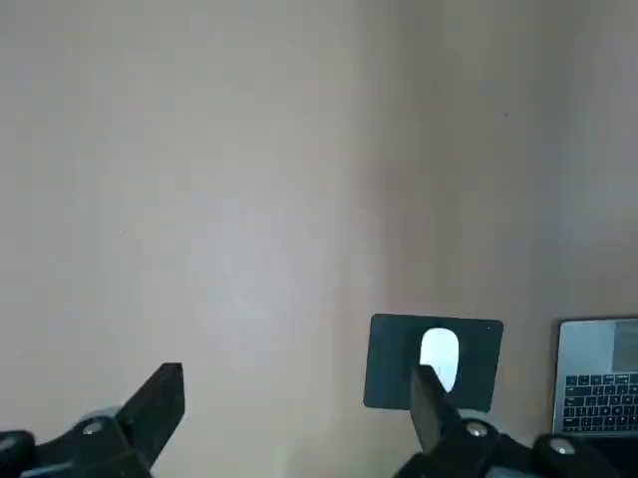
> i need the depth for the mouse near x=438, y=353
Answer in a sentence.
The depth is 597 millimeters.
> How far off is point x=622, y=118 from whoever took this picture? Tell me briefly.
Roughly 541 millimeters from the viewpoint.
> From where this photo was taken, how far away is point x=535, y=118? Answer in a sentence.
It's about 543 millimeters away.
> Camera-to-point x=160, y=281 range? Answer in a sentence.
It's roughly 593 millimeters from the lens.
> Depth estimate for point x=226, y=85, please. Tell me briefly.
540 millimeters from the camera.
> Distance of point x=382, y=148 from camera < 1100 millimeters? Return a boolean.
True
